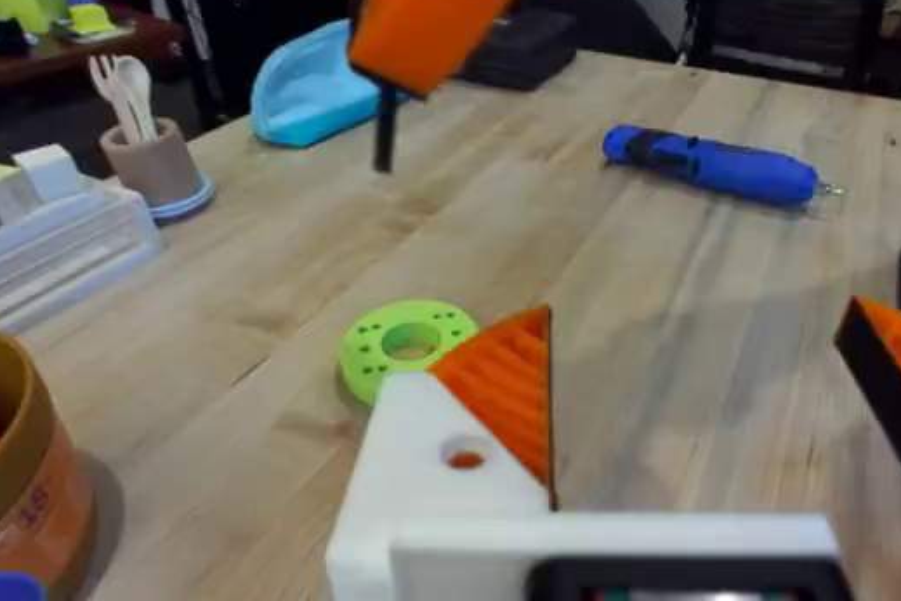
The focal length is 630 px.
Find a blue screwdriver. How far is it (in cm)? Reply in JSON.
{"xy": [762, 176], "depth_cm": 56.3}
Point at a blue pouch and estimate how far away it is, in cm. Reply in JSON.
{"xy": [315, 98], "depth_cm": 66.6}
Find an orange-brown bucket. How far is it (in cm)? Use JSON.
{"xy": [46, 521], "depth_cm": 25.6}
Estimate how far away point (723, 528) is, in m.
0.09
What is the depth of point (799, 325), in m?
0.45
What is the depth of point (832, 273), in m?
0.50
